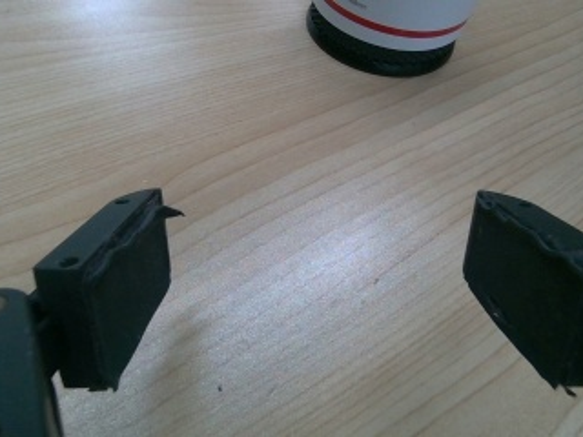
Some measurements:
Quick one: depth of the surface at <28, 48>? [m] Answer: 0.185
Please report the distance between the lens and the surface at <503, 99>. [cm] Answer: 20.1
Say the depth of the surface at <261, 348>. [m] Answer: 0.122
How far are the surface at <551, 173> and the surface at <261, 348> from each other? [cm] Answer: 15.0
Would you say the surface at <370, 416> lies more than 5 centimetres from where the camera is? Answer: Yes.
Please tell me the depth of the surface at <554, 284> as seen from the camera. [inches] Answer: 2.9
